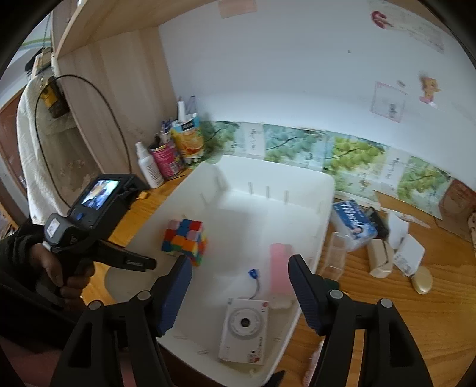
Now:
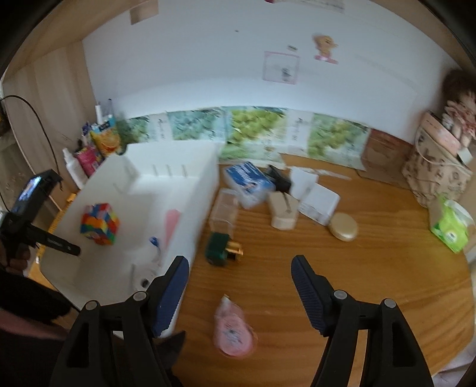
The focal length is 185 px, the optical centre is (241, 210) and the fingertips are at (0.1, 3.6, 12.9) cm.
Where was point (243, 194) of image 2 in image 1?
[350, 238]
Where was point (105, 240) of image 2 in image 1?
[191, 262]
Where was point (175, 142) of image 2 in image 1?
[282, 165]
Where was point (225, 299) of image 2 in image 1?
[321, 343]
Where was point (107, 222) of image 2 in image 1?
[198, 244]
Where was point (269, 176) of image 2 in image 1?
[371, 220]
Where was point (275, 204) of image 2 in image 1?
[377, 253]
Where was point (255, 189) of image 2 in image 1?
[362, 234]
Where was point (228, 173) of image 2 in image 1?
[336, 211]
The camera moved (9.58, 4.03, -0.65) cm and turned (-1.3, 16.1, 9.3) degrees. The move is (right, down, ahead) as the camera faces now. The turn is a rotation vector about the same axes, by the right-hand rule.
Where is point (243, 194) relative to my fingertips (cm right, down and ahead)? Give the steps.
Match in image 1: (350, 238)
Lens distortion: too large to triangulate
Depth ≈ 28.9 cm
Right of the camera = (x - centre x) * depth / focal length = (243 - 241) * 28.9 / 185 = 0.3 cm
Down from the camera = (y - centre y) * depth / focal length = (194 - 210) * 28.9 / 185 = -2.5 cm
From the fingertips = (right, down, depth) - fingertips = (0.3, -2.5, 28.9) - (0.1, 3.6, 12.9) = (0.2, -6.1, 16.0) cm
Would the fingertips close on that exact spot? no
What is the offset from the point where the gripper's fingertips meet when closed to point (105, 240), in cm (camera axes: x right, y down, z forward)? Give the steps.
Match in image 1: (191, 262)
Lens distortion: too large to triangulate
Depth ≈ 25.3 cm
Right of the camera ≈ -23.4 cm
Down from the camera ≈ 5.3 cm
From the fingertips = (right, down, depth) - fingertips = (-23.4, 5.3, 25.3) - (0.1, 3.6, 12.9) = (-23.5, 1.7, 12.4) cm
Would the fingertips close on that exact spot? no
